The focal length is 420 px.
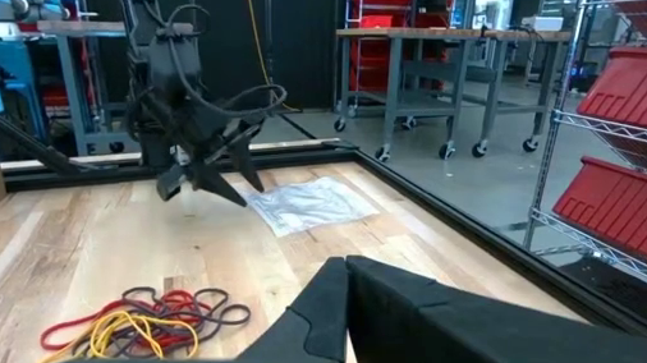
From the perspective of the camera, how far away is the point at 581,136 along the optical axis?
4.046 m

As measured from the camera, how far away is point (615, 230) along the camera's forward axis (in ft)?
3.997

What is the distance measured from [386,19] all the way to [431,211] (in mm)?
4030

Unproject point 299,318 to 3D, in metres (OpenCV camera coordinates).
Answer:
(-0.004, 0.024, 0.070)

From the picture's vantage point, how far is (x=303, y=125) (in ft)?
13.594

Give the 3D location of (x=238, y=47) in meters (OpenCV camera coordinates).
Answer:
(-0.877, -1.367, 4.265)

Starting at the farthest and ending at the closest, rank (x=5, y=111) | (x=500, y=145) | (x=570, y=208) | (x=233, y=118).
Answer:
1. (x=500, y=145)
2. (x=5, y=111)
3. (x=570, y=208)
4. (x=233, y=118)

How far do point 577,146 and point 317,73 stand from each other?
2614 mm

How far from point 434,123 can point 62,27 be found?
3.544 m

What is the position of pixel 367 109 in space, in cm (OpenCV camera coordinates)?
(47.1, -77.7, 454.6)

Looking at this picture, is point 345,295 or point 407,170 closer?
point 345,295

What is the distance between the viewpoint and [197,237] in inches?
19.74

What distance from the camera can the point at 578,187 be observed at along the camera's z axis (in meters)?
1.360

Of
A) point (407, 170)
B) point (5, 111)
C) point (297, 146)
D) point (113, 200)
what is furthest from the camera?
point (407, 170)

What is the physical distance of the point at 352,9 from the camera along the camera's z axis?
14.787 feet

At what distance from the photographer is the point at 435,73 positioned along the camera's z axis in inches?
139.32

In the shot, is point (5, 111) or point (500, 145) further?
point (500, 145)

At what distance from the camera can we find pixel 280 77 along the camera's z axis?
4494 millimetres

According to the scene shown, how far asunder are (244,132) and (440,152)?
3190 mm

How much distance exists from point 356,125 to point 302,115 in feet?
2.169

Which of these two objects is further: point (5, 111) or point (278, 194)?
point (5, 111)

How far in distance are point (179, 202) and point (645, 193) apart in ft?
4.123

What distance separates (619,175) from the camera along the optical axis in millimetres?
1266
